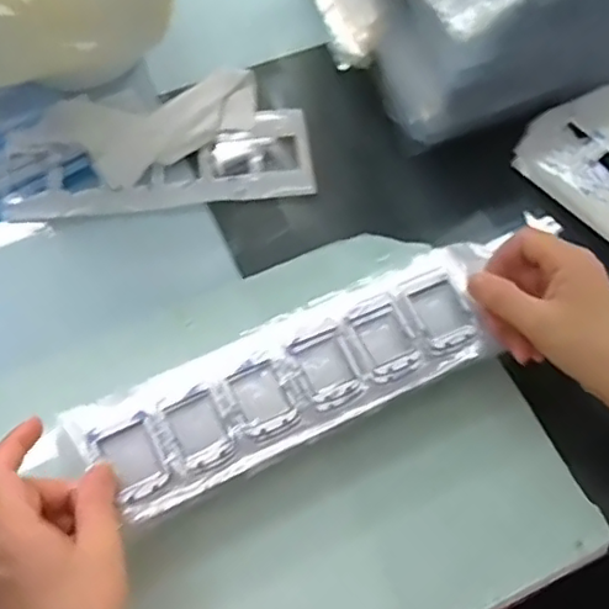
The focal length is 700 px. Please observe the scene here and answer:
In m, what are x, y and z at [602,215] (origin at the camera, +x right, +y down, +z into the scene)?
(0.219, -0.065, 0.499)

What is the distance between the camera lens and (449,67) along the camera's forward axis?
19.01 inches

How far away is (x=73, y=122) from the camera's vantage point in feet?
1.828

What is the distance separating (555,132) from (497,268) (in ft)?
0.567

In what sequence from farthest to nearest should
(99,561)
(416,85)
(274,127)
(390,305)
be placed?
1. (274,127)
2. (416,85)
3. (390,305)
4. (99,561)

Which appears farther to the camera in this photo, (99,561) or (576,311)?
(576,311)

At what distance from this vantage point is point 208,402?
0.417 m

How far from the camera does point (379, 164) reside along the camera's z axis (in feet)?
2.186

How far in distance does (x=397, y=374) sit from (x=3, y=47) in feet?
1.082

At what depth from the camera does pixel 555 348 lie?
0.406m

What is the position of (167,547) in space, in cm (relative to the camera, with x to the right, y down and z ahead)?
(-8.0, 14.3, 40.9)

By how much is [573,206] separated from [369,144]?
0.220m

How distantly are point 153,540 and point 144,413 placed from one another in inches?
2.93

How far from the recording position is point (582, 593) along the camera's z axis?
0.540 m

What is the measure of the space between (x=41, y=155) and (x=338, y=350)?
0.293 meters

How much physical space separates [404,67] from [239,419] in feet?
0.963

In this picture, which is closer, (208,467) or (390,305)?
(208,467)

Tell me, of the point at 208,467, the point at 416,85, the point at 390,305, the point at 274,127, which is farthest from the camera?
the point at 274,127

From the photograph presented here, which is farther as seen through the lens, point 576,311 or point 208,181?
point 208,181

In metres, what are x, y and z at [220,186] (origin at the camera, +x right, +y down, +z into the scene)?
(-0.063, -0.089, 0.544)

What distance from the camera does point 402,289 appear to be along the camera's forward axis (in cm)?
44.5

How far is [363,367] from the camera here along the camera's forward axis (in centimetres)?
42.3

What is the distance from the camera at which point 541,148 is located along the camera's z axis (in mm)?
538
